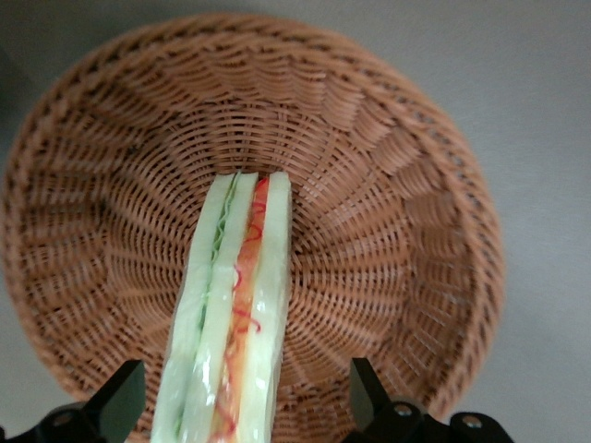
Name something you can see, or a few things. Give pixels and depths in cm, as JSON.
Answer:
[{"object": "sandwich", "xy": [233, 314], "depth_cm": 16.5}]

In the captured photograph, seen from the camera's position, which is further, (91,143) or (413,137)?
(91,143)

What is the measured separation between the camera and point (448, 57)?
0.209 meters

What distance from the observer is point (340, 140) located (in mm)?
215

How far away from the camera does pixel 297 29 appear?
0.175 m

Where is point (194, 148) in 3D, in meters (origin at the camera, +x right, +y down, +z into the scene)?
(-0.066, -0.050, 0.227)

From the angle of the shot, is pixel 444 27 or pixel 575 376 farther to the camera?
pixel 575 376

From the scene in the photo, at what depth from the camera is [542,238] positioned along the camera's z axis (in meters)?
0.233

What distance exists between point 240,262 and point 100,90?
118mm

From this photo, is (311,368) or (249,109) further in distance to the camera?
(311,368)

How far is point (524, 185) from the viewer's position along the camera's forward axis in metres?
0.225

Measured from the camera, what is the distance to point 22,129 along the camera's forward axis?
190 millimetres

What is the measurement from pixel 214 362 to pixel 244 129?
0.443ft

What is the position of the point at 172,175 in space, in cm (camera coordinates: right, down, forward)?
(-8.2, -3.3, 23.3)

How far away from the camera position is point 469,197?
18.9 cm

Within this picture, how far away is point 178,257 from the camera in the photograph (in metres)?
0.250

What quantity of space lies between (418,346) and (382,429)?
5.91 inches

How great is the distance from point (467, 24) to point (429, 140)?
80 millimetres
